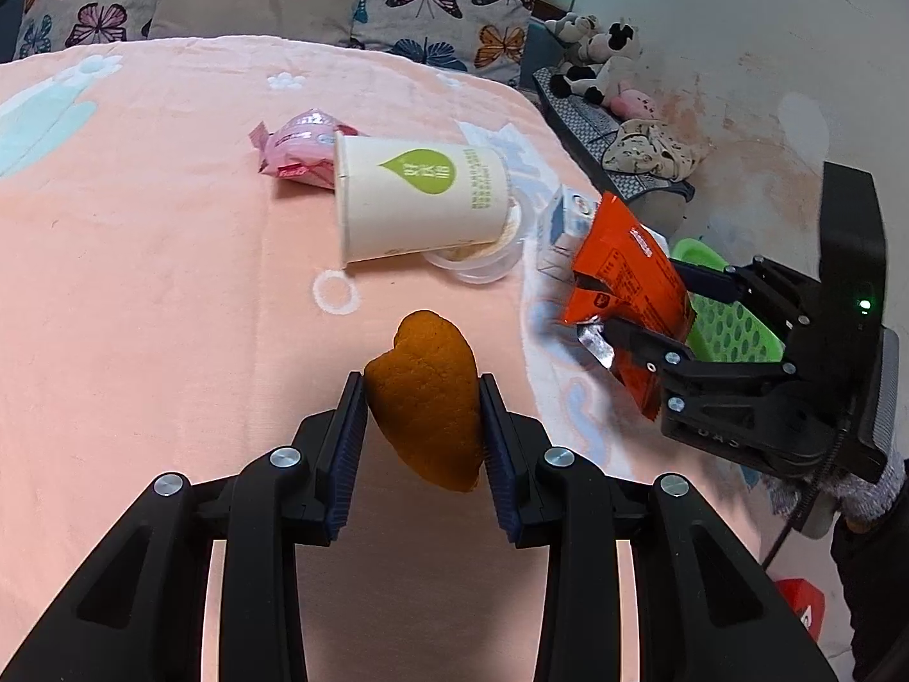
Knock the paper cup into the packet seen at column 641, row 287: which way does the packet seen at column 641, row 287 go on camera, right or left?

right

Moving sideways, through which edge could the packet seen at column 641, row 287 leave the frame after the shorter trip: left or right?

right

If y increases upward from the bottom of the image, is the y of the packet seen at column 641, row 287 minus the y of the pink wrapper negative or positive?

negative

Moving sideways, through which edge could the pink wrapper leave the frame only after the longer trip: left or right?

right

